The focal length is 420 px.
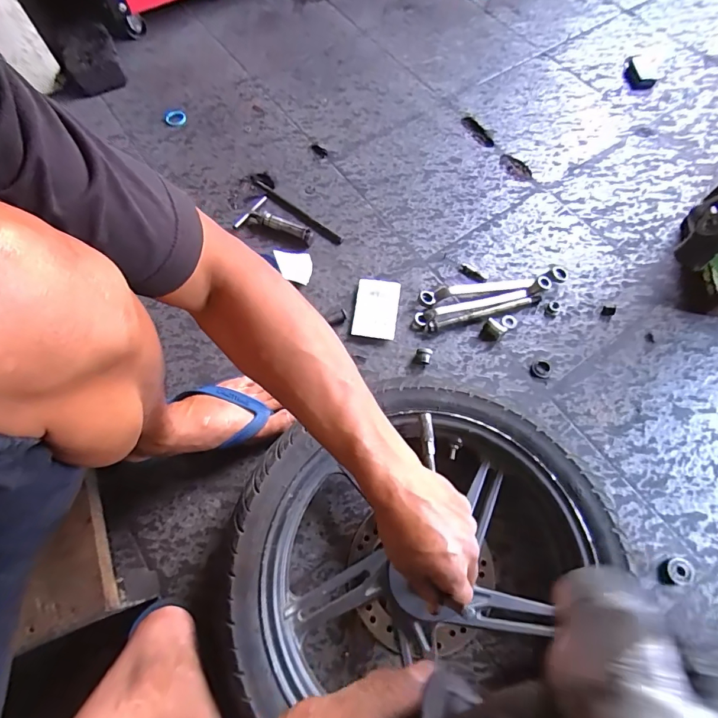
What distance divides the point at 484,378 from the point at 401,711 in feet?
1.758

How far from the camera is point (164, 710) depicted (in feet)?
1.320

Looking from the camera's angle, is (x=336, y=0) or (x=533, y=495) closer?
(x=533, y=495)

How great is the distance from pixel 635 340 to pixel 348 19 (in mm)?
992

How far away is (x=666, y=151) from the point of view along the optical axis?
0.833m

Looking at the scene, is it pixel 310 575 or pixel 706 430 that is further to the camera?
pixel 706 430

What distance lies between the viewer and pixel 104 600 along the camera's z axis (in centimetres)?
44.1

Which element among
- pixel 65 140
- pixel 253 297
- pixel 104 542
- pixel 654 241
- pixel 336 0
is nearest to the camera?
pixel 65 140

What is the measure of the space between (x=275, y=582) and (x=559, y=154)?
0.885m

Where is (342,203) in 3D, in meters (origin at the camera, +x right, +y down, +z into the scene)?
(-0.032, -0.291, 0.792)

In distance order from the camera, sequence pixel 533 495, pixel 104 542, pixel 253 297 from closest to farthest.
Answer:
pixel 253 297 < pixel 104 542 < pixel 533 495

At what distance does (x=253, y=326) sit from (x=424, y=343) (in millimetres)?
393

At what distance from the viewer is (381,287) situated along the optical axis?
69.9cm

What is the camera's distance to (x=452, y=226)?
0.765 metres

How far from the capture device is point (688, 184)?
80.5 cm

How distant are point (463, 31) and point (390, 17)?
178 millimetres

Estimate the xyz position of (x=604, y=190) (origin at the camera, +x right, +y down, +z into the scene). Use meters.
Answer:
(0.463, -0.317, 0.796)

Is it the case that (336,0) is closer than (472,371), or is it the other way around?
(472,371)

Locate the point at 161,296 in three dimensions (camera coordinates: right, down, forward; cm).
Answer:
(-14.7, -4.6, 31.4)

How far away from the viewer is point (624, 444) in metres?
0.614

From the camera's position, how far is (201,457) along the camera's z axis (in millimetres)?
599

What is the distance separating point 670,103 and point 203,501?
118.0 centimetres

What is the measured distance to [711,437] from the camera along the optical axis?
0.617 m
